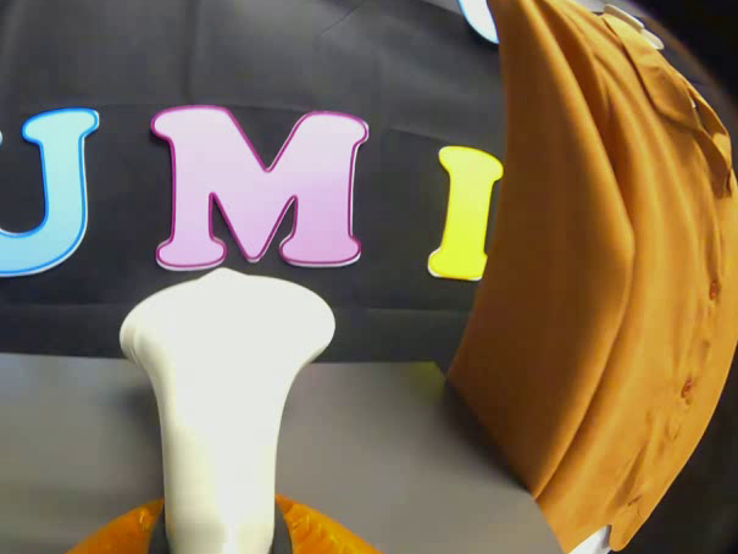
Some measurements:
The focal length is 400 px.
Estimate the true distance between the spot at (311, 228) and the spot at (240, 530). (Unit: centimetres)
around 61.9cm
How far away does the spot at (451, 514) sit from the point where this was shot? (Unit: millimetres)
around 196mm
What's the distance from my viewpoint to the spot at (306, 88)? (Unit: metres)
around 0.626m
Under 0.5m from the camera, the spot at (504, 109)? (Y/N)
N
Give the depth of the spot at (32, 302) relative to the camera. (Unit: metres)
around 0.498m
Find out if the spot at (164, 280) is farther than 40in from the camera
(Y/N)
N
